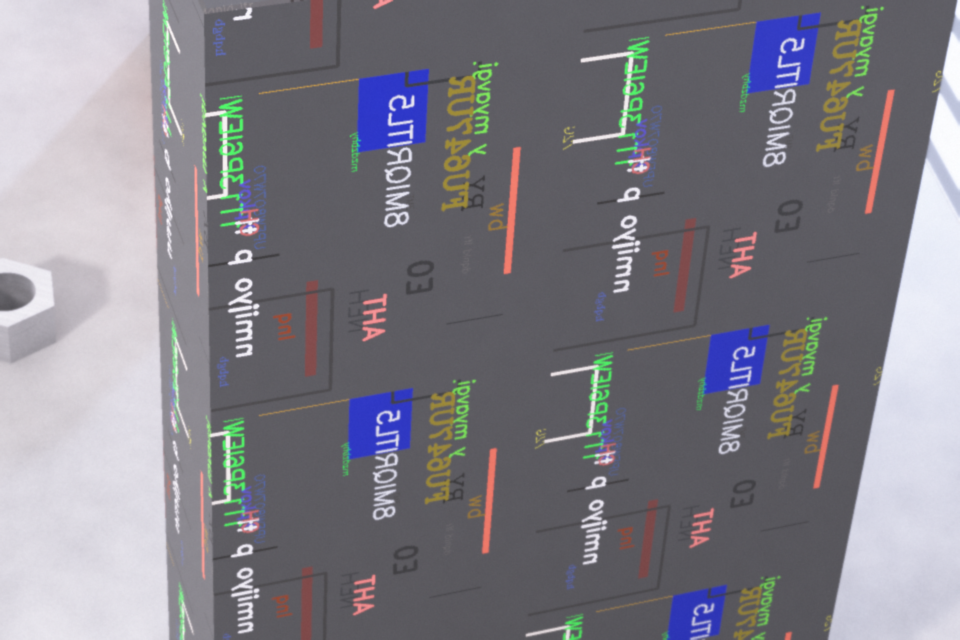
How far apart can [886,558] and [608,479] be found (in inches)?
7.15

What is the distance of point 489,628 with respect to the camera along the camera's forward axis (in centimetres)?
73.2

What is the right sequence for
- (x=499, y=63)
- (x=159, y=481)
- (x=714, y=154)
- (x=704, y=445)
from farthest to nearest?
(x=159, y=481) → (x=704, y=445) → (x=714, y=154) → (x=499, y=63)

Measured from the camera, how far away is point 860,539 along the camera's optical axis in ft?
2.83

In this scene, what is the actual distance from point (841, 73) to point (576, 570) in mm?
167

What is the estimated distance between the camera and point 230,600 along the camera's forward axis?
0.69m

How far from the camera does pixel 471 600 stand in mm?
722

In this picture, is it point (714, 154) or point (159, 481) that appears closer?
point (714, 154)

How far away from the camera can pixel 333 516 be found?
0.68m

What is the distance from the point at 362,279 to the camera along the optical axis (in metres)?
0.64

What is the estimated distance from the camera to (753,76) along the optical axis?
63.3 centimetres

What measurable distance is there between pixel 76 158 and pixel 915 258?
315 mm

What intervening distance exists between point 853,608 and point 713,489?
0.444 ft

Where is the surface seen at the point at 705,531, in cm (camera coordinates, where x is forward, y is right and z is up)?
(73.5, 6.3, -5.9)

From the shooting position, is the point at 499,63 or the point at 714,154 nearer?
the point at 499,63

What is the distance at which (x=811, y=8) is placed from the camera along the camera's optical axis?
0.62m

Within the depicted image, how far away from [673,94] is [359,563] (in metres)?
0.16

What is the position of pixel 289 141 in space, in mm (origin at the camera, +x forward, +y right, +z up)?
(601, -43, 41)

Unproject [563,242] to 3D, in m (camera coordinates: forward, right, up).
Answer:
(0.648, 0.020, 0.019)

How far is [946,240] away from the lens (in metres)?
0.99

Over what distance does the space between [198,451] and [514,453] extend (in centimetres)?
8.2

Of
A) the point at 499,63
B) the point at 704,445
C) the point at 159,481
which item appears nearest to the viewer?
the point at 499,63

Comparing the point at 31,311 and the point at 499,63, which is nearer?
the point at 499,63
